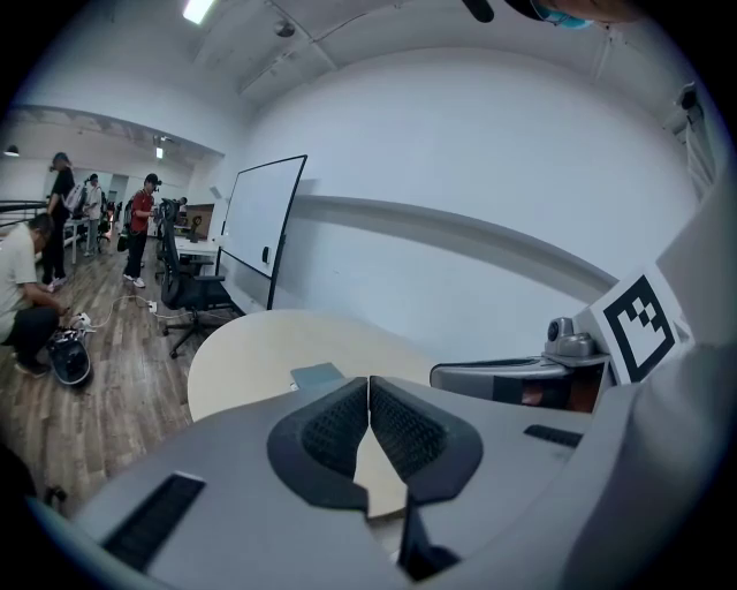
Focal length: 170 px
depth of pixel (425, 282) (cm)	104.0
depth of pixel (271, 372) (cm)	48.2
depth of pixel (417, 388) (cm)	8.7
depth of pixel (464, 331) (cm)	94.0
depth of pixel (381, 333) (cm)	106.3
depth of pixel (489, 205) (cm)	73.5
